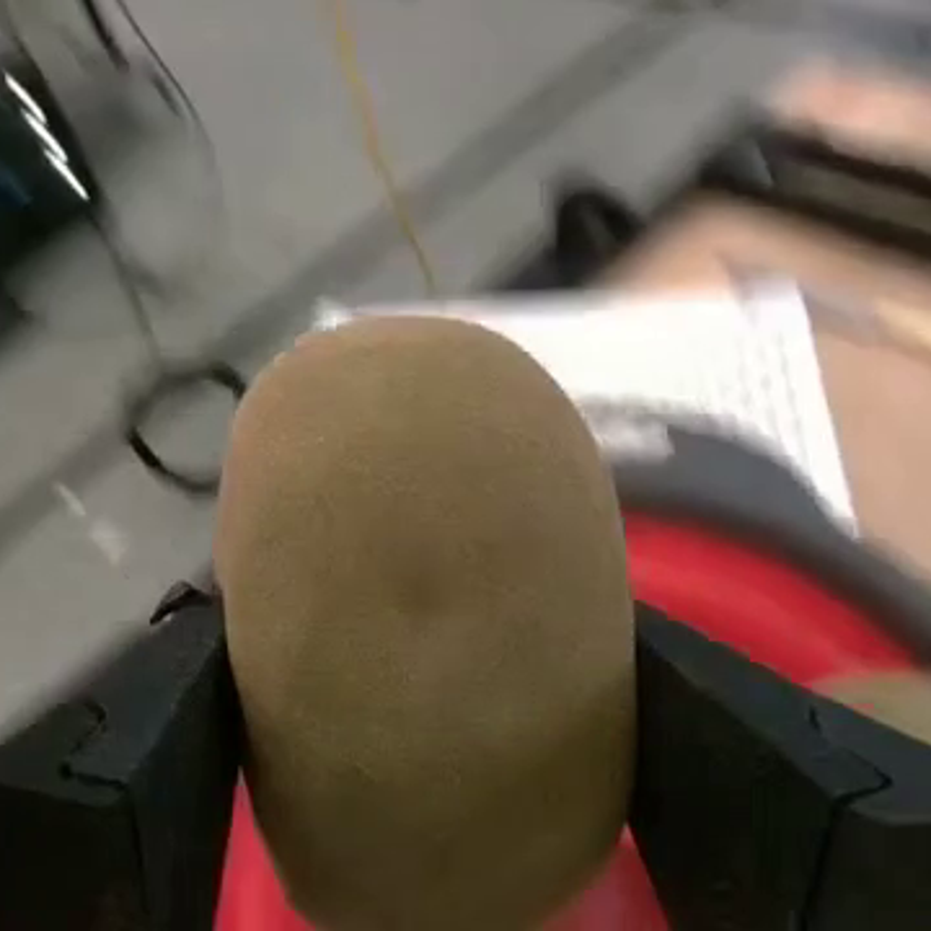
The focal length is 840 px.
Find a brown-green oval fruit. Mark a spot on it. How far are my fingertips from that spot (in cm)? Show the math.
Where the fingertips would meet: pixel (420, 620), depth ≈ 11.0 cm
Brown-green oval fruit: pixel (430, 596), depth ≈ 8.3 cm
Ahead = object depth - fingertip depth = 8.3 - 11.0 = -2.7 cm
Right of the fingertips ≈ -0.1 cm
Down from the fingertips ≈ -0.7 cm
Total distance = √(ahead² + right² + down²) = √((-2.7)² + (-0.1)² + (-0.7)²) = 2.8 cm
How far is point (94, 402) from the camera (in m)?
2.005
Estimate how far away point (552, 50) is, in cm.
251.5
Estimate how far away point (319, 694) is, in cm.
8.3
